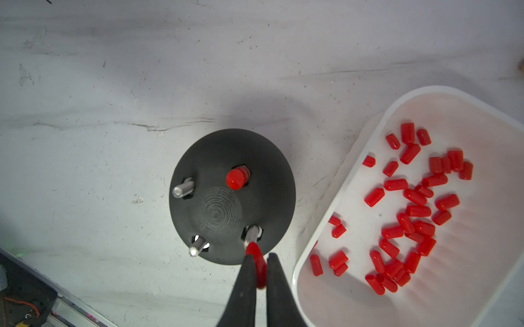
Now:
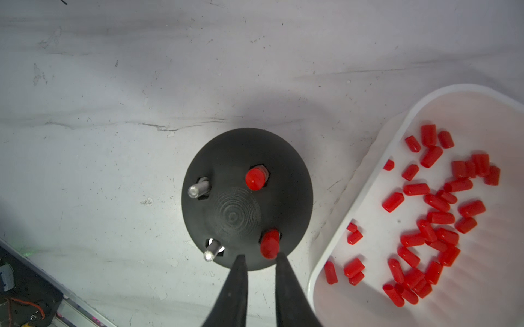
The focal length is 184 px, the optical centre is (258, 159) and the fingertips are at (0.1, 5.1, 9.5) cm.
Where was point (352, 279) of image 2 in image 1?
[336, 271]
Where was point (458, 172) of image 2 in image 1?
[434, 167]
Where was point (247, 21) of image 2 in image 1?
[234, 21]
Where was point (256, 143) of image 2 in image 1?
[238, 144]
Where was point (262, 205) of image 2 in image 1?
[243, 203]
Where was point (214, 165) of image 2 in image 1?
[198, 166]
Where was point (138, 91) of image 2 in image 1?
[127, 91]
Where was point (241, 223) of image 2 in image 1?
[224, 220]
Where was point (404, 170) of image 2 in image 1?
[385, 166]
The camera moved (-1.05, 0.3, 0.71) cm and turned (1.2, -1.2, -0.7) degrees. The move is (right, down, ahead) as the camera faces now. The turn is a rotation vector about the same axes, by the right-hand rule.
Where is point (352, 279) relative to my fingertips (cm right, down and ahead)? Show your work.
Same point in image 1: (336, 271)
Lens distortion: small
With the camera's turn undone = (336, 271) rotated by (-1.2, 1.2, 0.7) degrees = (340, 278)
Disparity in x = 340 - 352 = -12 px
Pixels from centre = 340 - 258 = 82 px
Depth = (focal length * move right - pixels from centre * move ahead) / disparity = (184 * (-1.05) - 82 * 0.71) / (-12) = (-193.2 - 58.22) / (-12) = -251.42 / (-12) = 21.0 cm
Right of the camera: about 10.7 cm
Down from the camera: about 12.9 cm
From the fingertips = (right, down, depth) - fingertips = (10.7, 12.9, 21.0) - (0.1, 5.1, 9.5) = (10.6, 7.8, 11.5) cm
Between the fingers? no
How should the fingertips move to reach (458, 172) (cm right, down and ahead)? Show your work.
Same point in image 1: (434, 167)
Lens distortion: small
With the camera's turn undone = (434, 167) rotated by (-1.2, 1.2, 0.7) degrees = (442, 173)
Disparity in x = 442 - 458 = -16 px
Pixels from centre = 442 - 258 = 184 px
Depth = (focal length * move right - pixels from centre * move ahead) / disparity = (184 * (-1.05) - 184 * 0.71) / (-16) = (-193.2 - 130.64) / (-16) = -323.84 / (-16) = 20.2 cm
Right of the camera = (x - centre x) * depth / focal length = (458 - 258) * 20.2 / 184 = 22.0 cm
Down from the camera = (y - centre y) * depth / focal length = (172 - 159) * 20.2 / 184 = 1.4 cm
From the fingertips = (right, down, depth) - fingertips = (22.0, 1.4, 20.2) - (0.1, 5.1, 9.5) = (21.9, -3.7, 10.7) cm
Between the fingers? no
